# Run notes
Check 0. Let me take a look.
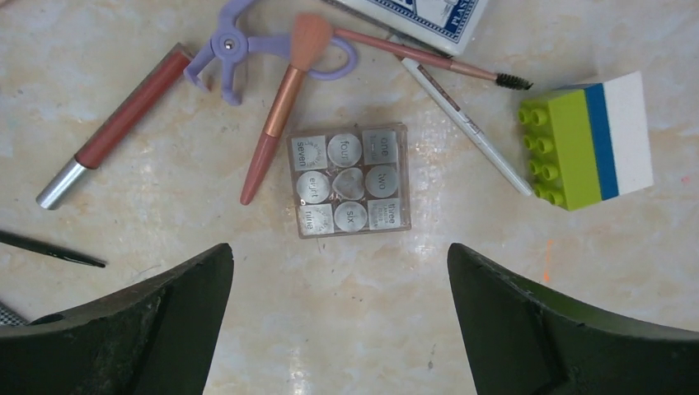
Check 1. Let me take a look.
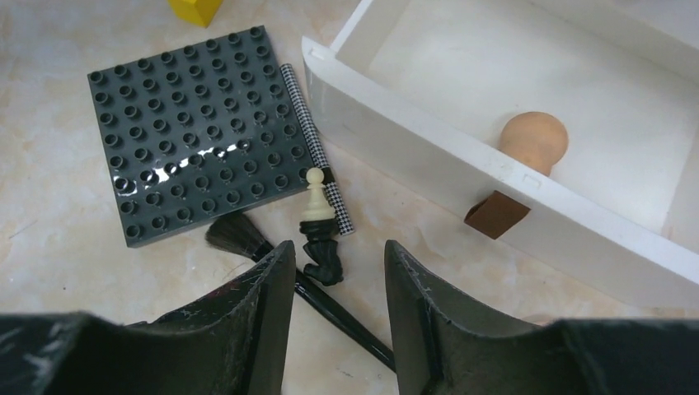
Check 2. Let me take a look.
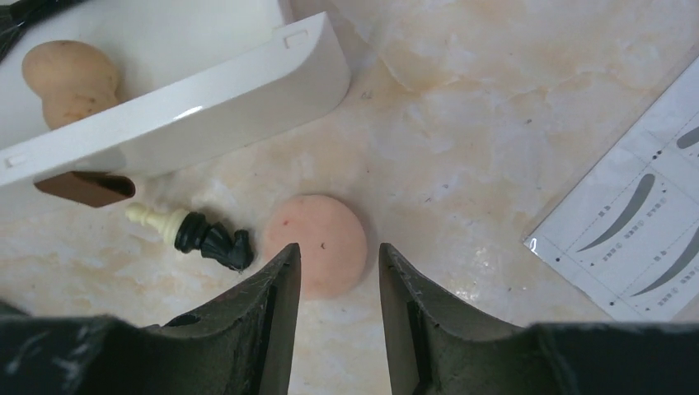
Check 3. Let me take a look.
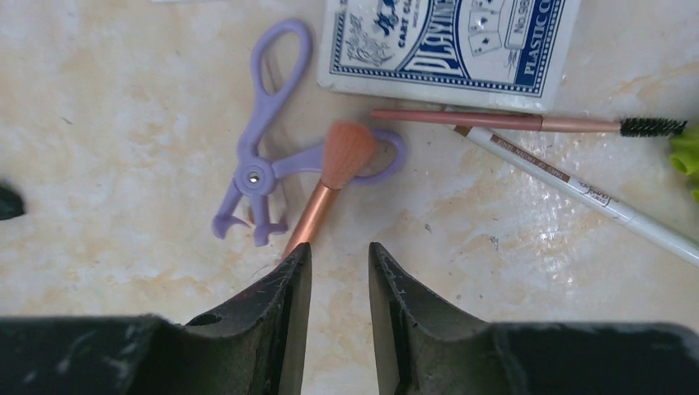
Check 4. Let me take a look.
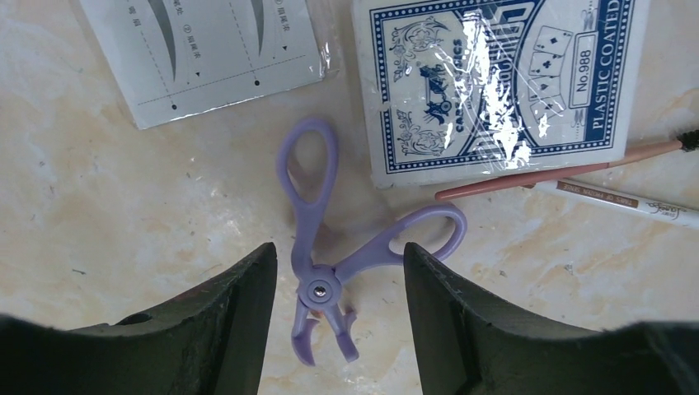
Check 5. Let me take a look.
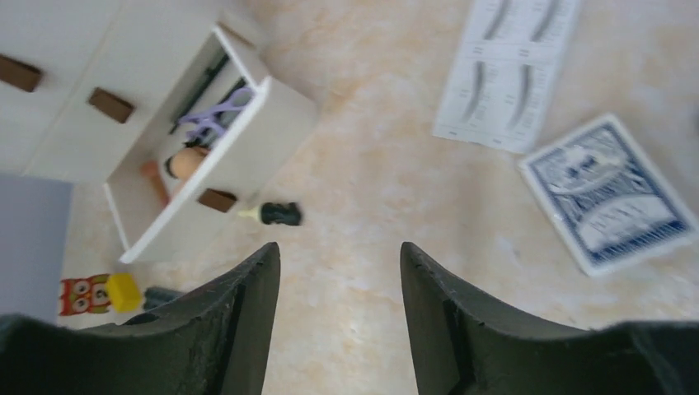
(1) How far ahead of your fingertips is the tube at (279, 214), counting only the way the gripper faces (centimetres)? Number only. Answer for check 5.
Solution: 14.4
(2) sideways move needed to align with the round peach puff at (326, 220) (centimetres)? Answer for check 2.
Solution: left: 0.9
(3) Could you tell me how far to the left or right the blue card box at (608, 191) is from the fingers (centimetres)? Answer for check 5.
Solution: right: 16.9
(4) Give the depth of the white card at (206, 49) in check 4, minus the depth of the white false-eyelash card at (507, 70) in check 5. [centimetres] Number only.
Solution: -14.7
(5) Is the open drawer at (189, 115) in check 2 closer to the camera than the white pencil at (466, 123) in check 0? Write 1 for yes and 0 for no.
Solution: 1
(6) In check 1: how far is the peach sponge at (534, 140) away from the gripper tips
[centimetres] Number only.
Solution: 13.5
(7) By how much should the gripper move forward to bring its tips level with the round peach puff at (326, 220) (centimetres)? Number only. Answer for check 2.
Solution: 4.1
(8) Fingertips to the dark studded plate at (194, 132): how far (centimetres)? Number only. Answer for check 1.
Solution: 14.9
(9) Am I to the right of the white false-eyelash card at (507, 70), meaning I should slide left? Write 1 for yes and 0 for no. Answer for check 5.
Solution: 0
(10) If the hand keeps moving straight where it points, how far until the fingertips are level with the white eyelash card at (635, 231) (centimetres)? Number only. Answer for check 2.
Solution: 2.4
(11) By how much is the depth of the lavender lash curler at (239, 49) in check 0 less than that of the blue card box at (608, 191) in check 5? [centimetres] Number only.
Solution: 3.8
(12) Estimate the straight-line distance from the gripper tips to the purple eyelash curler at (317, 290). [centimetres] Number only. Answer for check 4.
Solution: 2.1
